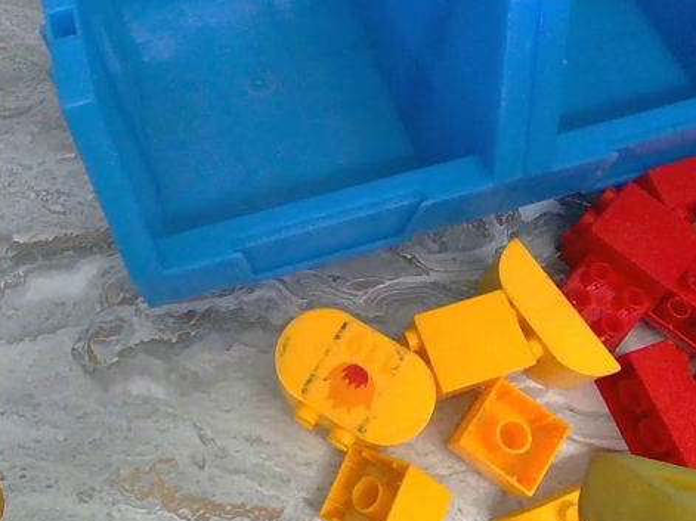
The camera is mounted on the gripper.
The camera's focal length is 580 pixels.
Question: Which of the orange-yellow bricks @ (472, 338) or the red bricks @ (671, 248) is nearest the gripper's fingertips? Use a full sentence.
Answer: The jaws are nearer to one of the orange-yellow bricks @ (472, 338) and the red bricks @ (671, 248), namely the orange-yellow bricks.

